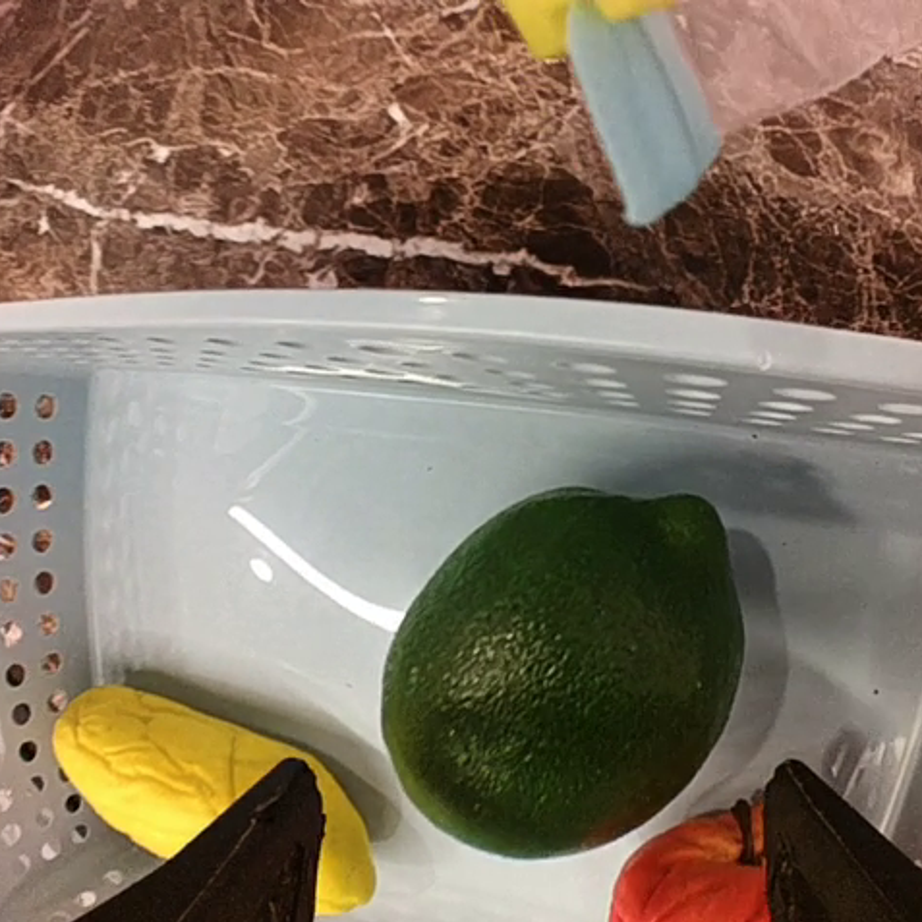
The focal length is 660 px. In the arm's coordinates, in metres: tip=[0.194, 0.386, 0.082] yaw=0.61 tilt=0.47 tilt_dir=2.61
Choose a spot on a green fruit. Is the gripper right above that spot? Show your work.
Green fruit: at (565, 662)
Going straight down, the gripper lands at: (555, 773)
Gap right in the image ≈ 0.002 m
Gap up in the image ≈ 0.020 m
Image right, in the arm's axes = (cos(yaw), sin(yaw)) = (cos(0.61), sin(0.61)) = (0.820, 0.573)
Image up, in the arm's axes = (-sin(yaw), cos(yaw)) = (-0.573, 0.820)
Move = gap right × image right + gap up × image up = 0.002 × (0.820, 0.573) + 0.020 × (-0.573, 0.820) = (-0.010, 0.018) m
Target = tip + move = (0.194, 0.386) + (-0.010, 0.018) = (0.184, 0.404) m
Distance to move = √((-0.010)² + 0.018²) = 0.021 m
Lined up (within 0.02 m)? 0.021 ≥ 0.02, so no
